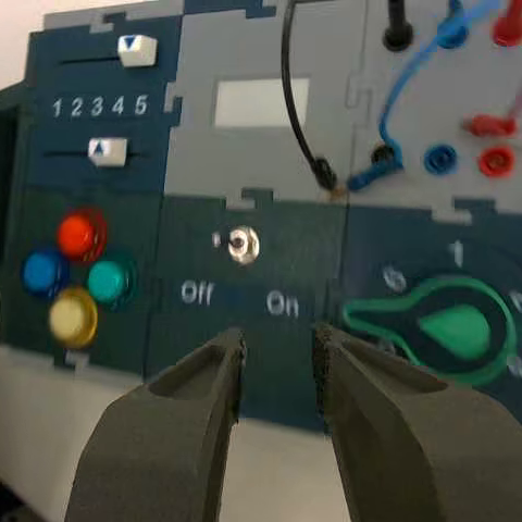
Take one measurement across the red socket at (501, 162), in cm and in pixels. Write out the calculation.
Physical size ≈ 1.4 cm
Opposite edges: (479, 162), (514, 162)
Apparent size = 514 − 479 = 35 px
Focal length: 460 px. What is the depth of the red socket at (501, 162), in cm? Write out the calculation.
Depth = focal length × physical size ÷ apparent size = 460 × 1.4 ÷ 35 = 18.4 cm
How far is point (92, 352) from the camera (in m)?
0.260
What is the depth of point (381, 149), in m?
0.210
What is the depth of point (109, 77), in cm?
26.6
